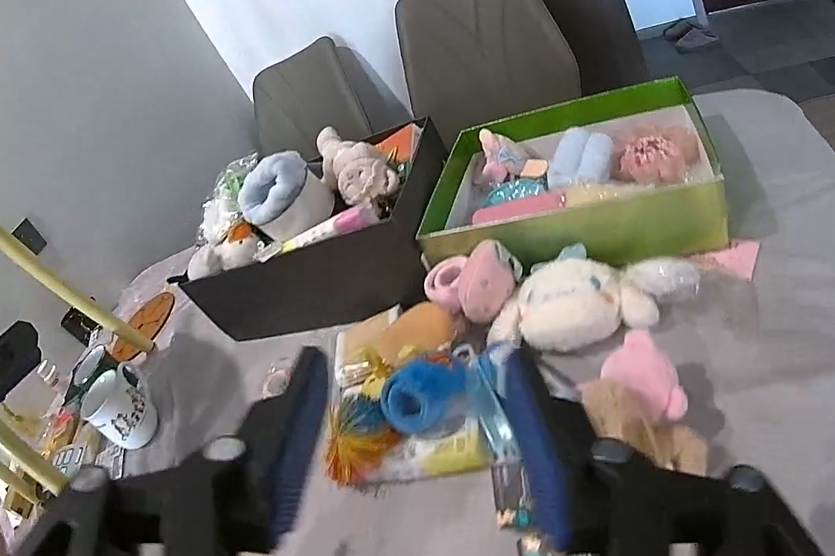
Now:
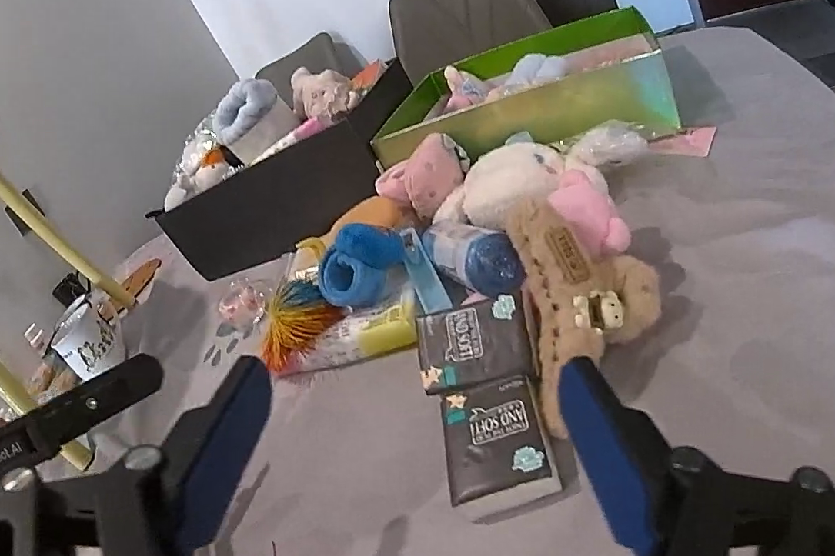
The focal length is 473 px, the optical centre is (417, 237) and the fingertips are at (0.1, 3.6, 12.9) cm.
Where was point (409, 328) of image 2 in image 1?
[477, 459]
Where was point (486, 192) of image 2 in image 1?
[546, 322]
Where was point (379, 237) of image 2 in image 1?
[443, 371]
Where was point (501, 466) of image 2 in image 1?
out of view
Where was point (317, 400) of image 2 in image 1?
[387, 510]
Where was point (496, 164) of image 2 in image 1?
[554, 288]
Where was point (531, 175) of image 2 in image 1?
[590, 308]
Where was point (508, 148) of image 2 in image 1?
[563, 264]
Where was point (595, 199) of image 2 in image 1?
[658, 368]
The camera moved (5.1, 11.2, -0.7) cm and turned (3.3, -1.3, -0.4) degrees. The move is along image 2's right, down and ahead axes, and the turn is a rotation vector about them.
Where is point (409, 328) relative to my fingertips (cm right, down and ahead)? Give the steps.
Match in image 1: (477, 459)
Lens distortion: too large to triangulate
Depth ≈ 29.3 cm
Right of the camera = (x - centre x) * depth / focal length = (409 - 417) * 29.3 / 473 = -0.5 cm
Down from the camera = (y - centre y) * depth / focal length = (328 - 237) * 29.3 / 473 = 5.6 cm
From the fingertips = (right, down, depth) - fingertips = (-0.5, 5.6, 29.3) - (0.1, 3.6, 12.9) = (-0.6, 2.0, 16.4) cm
Between the fingers? no
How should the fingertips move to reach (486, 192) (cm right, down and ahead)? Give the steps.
Match in image 1: (546, 322)
Lens distortion: small
Corrected for the turn = (546, 322) rotated by (-3.3, 1.3, 0.4) degrees = (559, 352)
Parallax in y = 352 - 192 = 160 px
Pixels from centre = 352 - 237 = 115 px
Depth = (focal length * move down - pixels from centre * move ahead) / parallax = (473 * 11.2 - 115 * (-0.7)) / 160 = (5297.6 - (-80.5)) / 160 = 5378.1 / 160 = 33.6 cm
Right of the camera = (x - centre x) * depth / focal length = (486 - 417) * 33.6 / 473 = 4.9 cm
Down from the camera = (y - centre y) * depth / focal length = (192 - 237) * 33.6 / 473 = -3.2 cm
From the fingertips = (right, down, depth) - fingertips = (4.9, -3.2, 33.6) - (0.1, 3.6, 12.9) = (4.8, -6.8, 20.7) cm
Between the fingers? no
